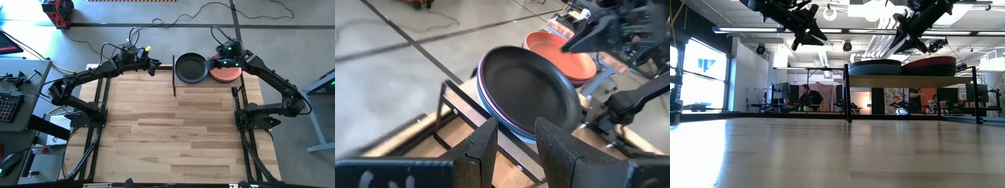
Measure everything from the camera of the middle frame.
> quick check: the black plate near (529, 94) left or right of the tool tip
right
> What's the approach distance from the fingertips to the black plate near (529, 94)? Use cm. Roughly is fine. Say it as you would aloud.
nineteen centimetres
